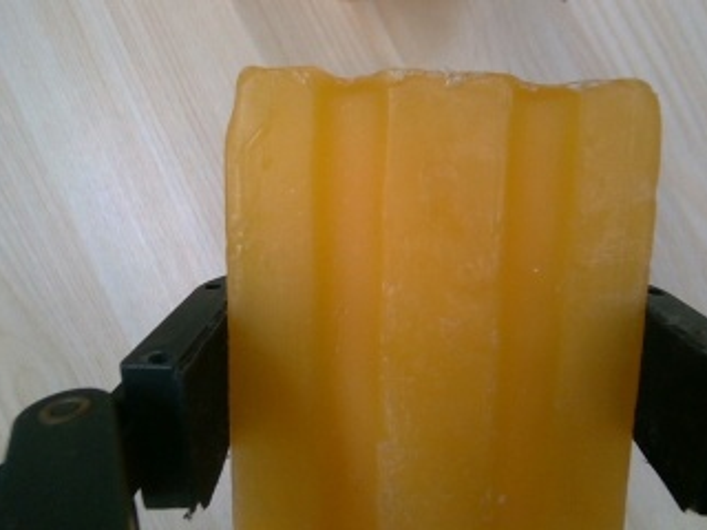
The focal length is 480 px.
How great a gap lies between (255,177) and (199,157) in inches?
4.03

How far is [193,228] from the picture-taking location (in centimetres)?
16.3

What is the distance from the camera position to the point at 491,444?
75mm

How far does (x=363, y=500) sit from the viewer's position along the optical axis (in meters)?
0.08

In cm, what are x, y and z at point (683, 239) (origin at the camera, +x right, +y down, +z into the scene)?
(11.2, -0.9, 15.6)

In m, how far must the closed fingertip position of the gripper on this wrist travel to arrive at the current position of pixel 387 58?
0.09

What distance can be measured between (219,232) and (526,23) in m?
0.13

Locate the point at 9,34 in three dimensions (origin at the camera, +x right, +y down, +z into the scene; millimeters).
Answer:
(-117, -79, 169)

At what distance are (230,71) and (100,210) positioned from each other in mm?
64

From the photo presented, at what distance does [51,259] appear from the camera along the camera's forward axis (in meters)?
0.16

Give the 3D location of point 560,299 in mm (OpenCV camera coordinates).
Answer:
(32, 5, 72)

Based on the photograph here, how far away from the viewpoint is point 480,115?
0.07 metres

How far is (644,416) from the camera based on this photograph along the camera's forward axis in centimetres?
8.0

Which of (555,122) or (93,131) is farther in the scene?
(93,131)

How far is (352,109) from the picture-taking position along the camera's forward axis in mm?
71

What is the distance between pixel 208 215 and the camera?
16.3cm

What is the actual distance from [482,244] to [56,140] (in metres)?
0.16

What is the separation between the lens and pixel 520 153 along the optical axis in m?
0.07

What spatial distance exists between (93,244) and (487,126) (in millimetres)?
143

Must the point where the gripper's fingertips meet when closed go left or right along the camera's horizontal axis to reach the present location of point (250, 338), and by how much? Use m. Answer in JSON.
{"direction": "left", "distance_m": 0.030}

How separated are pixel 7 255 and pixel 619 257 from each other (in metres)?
0.18

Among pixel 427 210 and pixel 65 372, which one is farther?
pixel 65 372

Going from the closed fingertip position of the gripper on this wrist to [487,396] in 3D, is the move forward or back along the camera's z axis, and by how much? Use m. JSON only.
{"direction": "back", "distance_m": 0.038}

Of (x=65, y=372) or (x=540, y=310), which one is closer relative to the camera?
(x=540, y=310)

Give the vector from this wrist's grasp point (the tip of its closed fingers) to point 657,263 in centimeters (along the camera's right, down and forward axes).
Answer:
(8.8, -0.7, 4.4)
